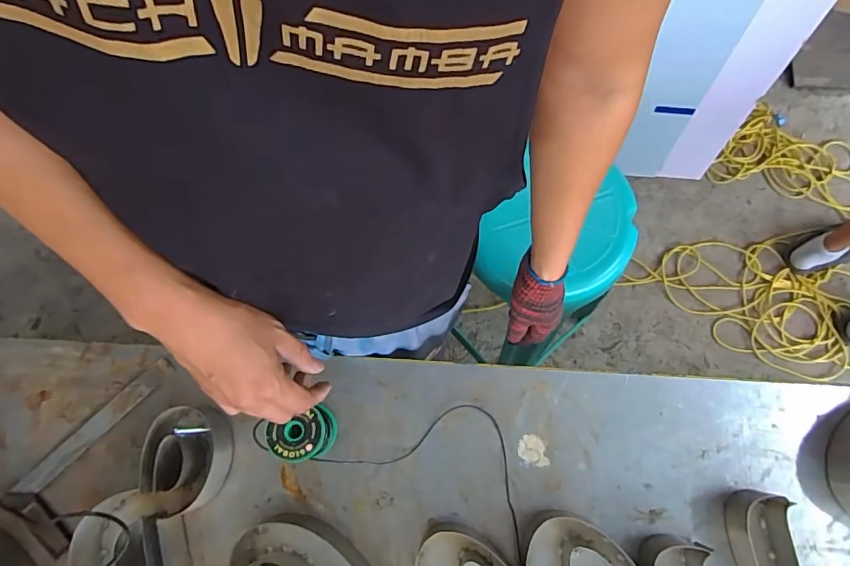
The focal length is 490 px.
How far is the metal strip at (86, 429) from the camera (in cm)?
64.5
